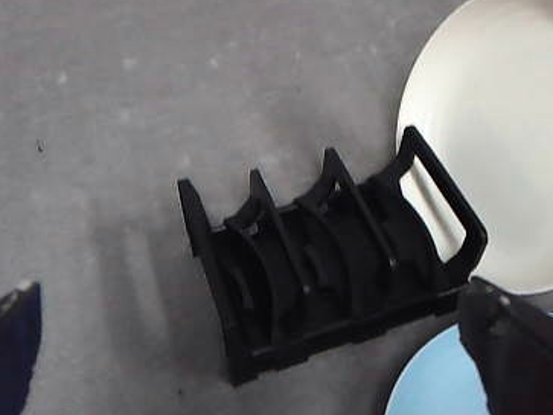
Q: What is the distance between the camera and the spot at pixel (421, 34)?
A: approximately 0.679 m
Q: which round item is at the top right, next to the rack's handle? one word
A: Plate
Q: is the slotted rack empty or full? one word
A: Empty
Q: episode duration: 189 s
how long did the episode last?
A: The episode lasted 189 s.
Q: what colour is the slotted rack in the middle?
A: The rack is black.
